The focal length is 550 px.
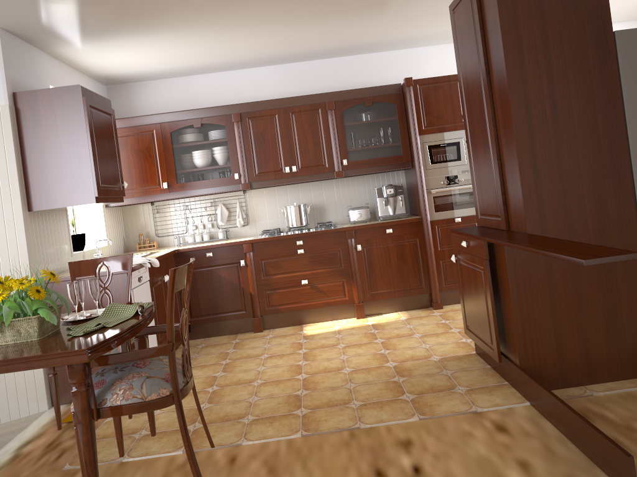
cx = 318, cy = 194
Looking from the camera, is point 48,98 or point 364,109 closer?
point 48,98

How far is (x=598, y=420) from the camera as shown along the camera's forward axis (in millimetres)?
2388

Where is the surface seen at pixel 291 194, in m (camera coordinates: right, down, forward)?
(-0.27, 0.00, 5.40)

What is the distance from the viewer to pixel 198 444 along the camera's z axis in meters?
2.66

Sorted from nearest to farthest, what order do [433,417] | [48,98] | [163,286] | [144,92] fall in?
[433,417] < [48,98] < [163,286] < [144,92]

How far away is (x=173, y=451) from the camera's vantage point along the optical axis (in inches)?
103

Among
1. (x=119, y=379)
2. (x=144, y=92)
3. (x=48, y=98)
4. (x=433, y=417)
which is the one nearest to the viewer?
(x=119, y=379)

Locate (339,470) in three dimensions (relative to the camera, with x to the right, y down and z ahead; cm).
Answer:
(9, 113, 225)

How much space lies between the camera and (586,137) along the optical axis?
2.76 meters

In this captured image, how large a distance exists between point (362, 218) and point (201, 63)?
2.04 m

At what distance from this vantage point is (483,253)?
289 cm

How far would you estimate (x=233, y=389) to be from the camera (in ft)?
11.1

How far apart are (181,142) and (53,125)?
1.45 meters

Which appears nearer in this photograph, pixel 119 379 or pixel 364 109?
pixel 119 379

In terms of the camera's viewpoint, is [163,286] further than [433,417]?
Yes

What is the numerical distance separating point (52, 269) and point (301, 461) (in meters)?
2.34

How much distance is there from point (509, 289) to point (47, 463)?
2428mm

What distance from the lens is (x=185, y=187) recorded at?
4.92 metres

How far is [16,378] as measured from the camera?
3397mm

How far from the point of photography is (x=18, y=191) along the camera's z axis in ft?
11.4

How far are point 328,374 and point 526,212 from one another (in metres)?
1.58

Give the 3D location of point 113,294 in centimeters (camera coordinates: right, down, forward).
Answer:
(-132, 65, 354)

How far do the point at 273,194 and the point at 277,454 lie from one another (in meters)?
3.17
